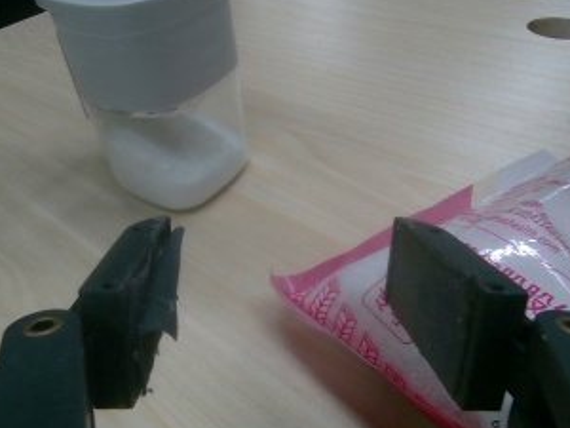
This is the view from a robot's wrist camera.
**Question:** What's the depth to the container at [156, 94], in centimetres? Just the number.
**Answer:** 18.0

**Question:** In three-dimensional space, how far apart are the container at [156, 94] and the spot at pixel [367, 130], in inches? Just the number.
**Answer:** 6.2

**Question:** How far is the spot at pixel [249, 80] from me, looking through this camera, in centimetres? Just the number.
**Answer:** 34.9

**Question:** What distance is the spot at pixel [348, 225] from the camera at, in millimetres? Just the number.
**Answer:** 226

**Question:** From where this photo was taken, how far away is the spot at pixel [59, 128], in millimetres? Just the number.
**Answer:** 307

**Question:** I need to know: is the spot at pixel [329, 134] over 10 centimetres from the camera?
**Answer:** Yes

